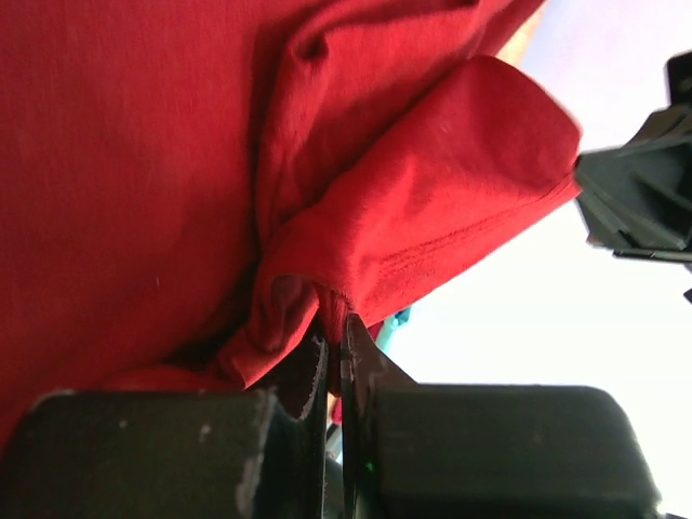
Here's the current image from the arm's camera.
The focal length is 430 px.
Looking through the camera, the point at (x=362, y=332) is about 11.6 centimeters away.
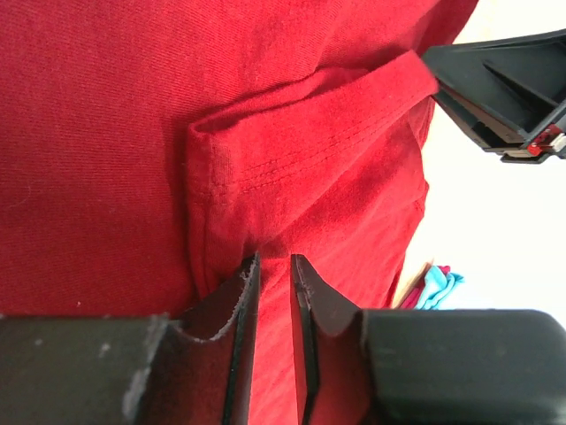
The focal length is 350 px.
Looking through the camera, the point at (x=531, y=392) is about 3.0 centimeters away.
